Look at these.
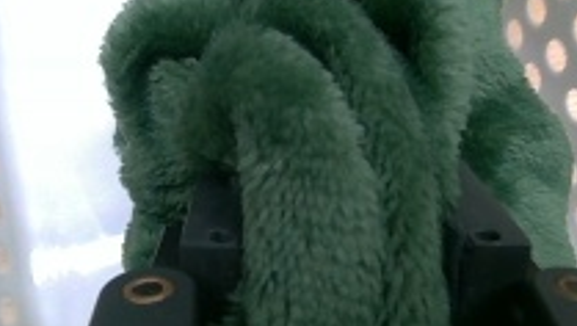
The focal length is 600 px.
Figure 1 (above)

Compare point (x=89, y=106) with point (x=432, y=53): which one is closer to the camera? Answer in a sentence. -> Of point (x=89, y=106) and point (x=432, y=53), nearest the camera position is point (x=432, y=53).
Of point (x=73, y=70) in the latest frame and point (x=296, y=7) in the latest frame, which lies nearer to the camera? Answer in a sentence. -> Of point (x=73, y=70) in the latest frame and point (x=296, y=7) in the latest frame, the lower depth value goes to point (x=296, y=7) in the latest frame.
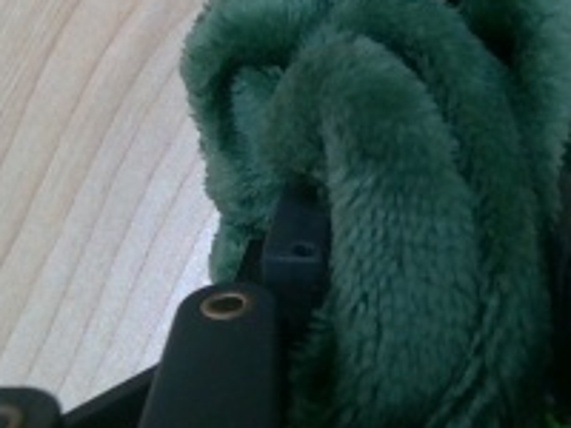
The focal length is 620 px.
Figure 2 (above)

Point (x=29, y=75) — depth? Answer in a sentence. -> The depth of point (x=29, y=75) is 175 mm.
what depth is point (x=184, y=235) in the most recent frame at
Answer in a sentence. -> Seen from the camera, point (x=184, y=235) in the most recent frame lies at a depth of 168 mm.
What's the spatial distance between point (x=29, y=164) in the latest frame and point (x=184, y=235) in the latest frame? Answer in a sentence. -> Point (x=29, y=164) in the latest frame and point (x=184, y=235) in the latest frame sit about 46 mm from each other.
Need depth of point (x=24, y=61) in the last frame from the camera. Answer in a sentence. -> Along the camera's viewing axis, point (x=24, y=61) in the last frame is 176 mm out.
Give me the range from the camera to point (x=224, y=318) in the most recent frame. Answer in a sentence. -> Point (x=224, y=318) in the most recent frame sits 73 mm from the camera.
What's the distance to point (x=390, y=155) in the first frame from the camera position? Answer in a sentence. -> From the lens, point (x=390, y=155) in the first frame is about 69 mm away.
